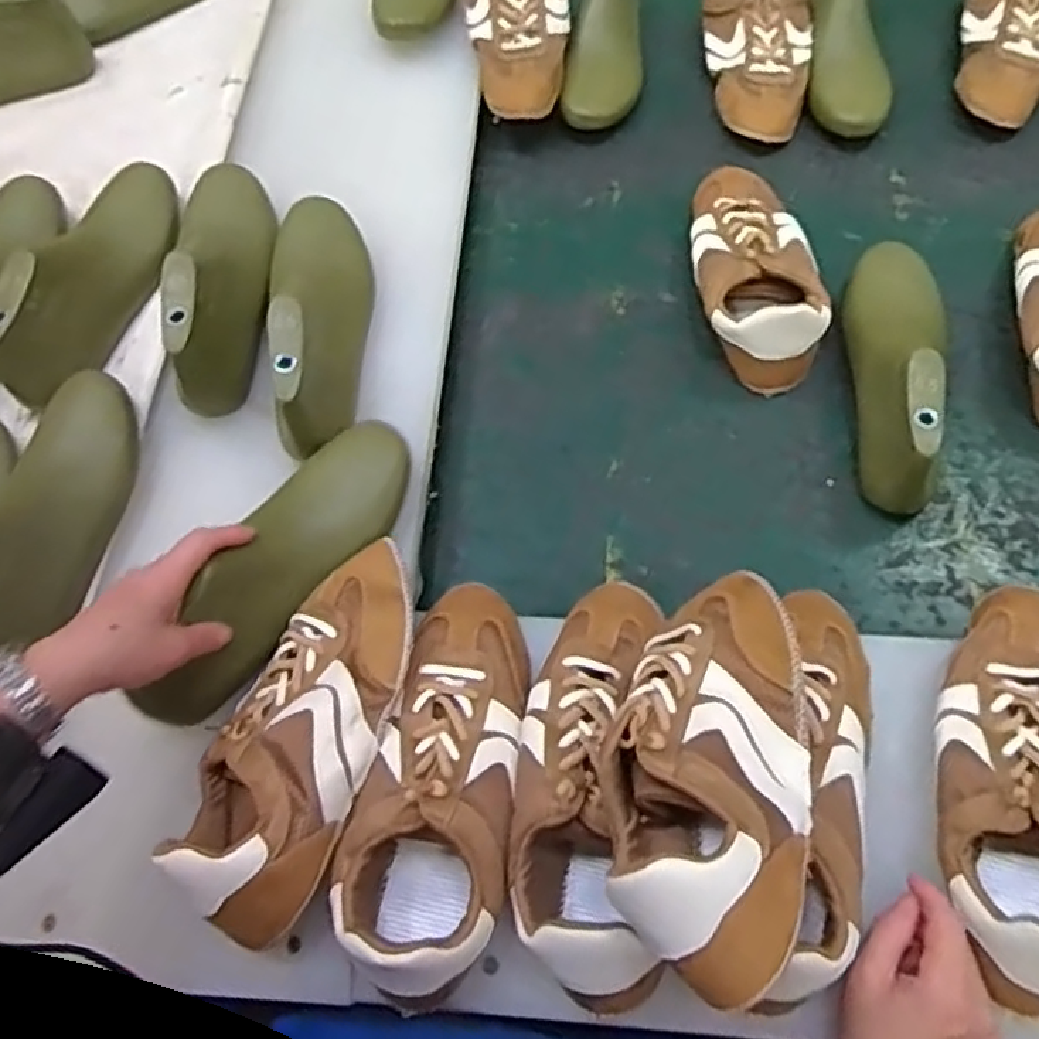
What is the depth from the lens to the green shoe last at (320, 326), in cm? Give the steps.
Opposite edges: (326, 197), (305, 459)
Physical span across the line of sight ≈ 20.6 cm
Span in the image = √((326 - 305)² + (459 - 197)²) = 263 px
Focal length ≈ 850 px
Distance from the camera = focal length × physical span / span in the image = 850 × 20.6 / 263 = 66.6 cm
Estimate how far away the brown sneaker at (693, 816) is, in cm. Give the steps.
Opposite edges: (718, 579), (737, 1010)
Physical span across the line of sight ≈ 23.7 cm
Span in the image = √((737 - 718)² + (1010 - 579)²) = 431 px
Distance from the camera = focal length × physical span / span in the image = 850 × 23.7 / 431 = 46.7 cm
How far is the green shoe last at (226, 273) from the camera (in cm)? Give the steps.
Opposite edges: (233, 164), (195, 413)
Physical span across the line of sight ≈ 20.9 cm
Span in the image = √((233 - 195)² + (413 - 164)²) = 252 px
Distance from the camera = focal length × physical span / span in the image = 850 × 20.9 / 252 = 70.5 cm
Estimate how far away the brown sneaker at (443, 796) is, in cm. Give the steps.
Opposite edges: (517, 619), (380, 995)
Physical span across the line of sight ≈ 24.6 cm
Span in the image = √((517 - 380)² + (995 - 619)²) = 400 px
Distance from the camera = focal length × physical span / span in the image = 850 × 24.6 / 400 = 52.3 cm
